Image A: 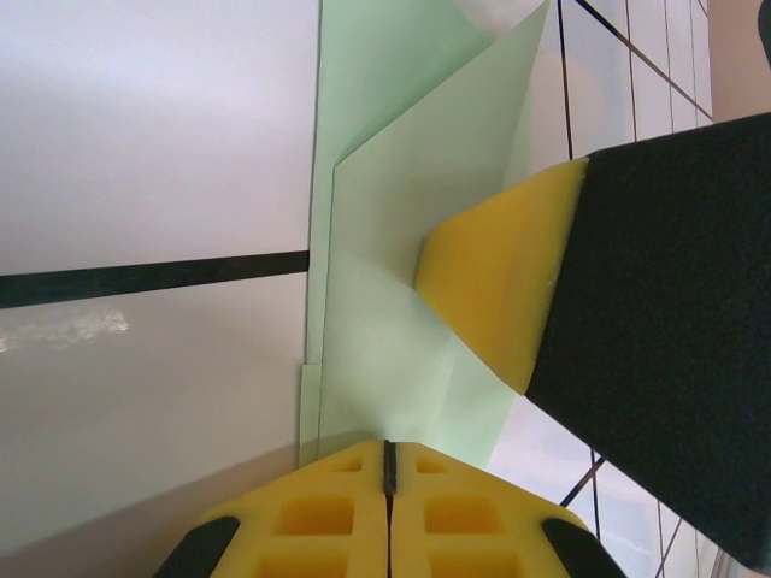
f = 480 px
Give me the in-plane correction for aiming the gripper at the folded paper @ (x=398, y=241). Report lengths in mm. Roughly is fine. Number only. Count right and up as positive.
(+2, +34)
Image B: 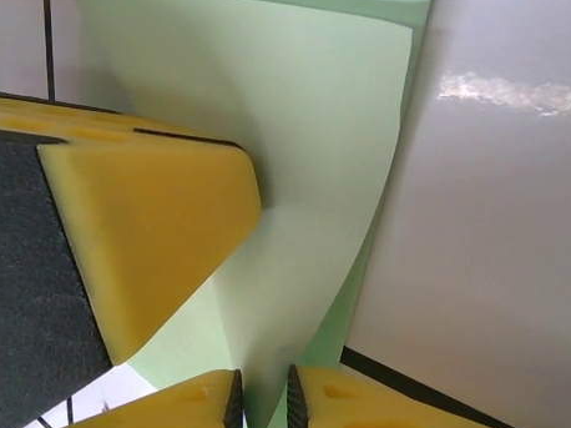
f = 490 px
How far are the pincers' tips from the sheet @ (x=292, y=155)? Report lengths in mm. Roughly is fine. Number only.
45
